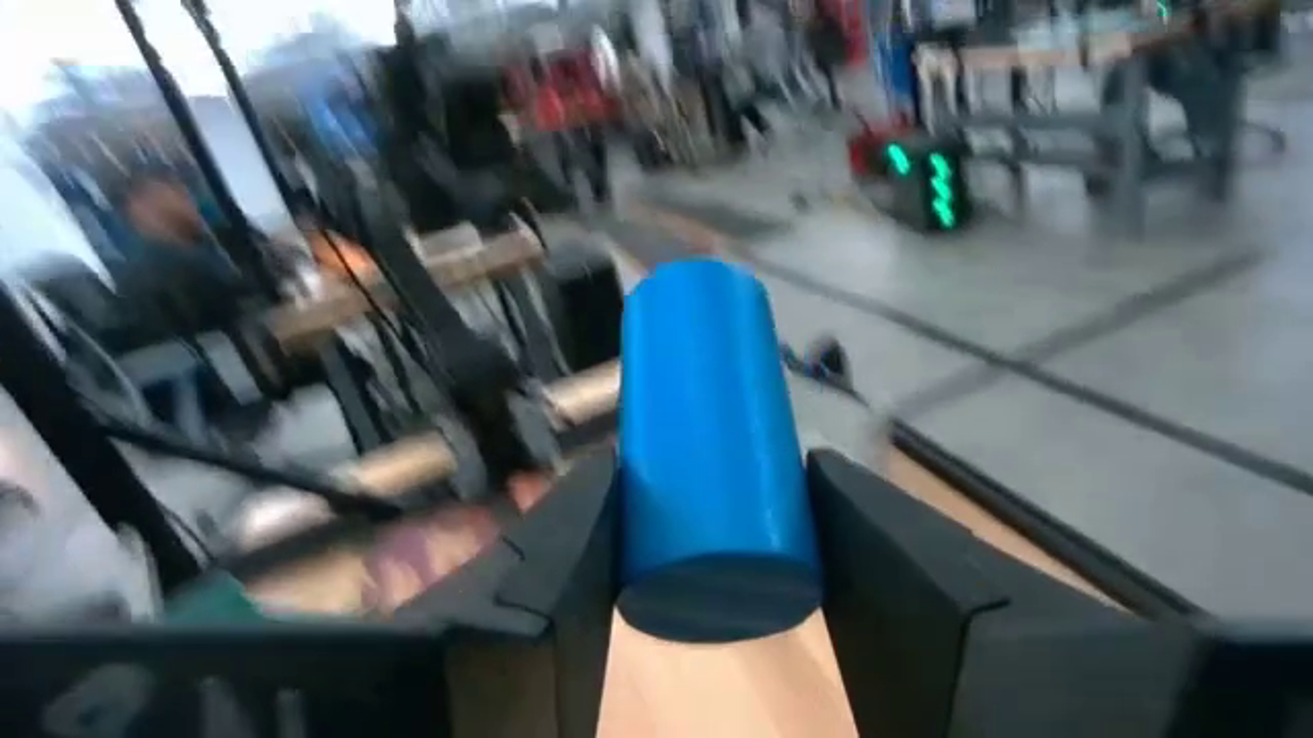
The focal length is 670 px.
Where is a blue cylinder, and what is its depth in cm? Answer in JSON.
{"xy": [723, 570], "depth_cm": 8.5}
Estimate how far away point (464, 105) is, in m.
0.46
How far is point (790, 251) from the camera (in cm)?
390.7
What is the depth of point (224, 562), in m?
0.74
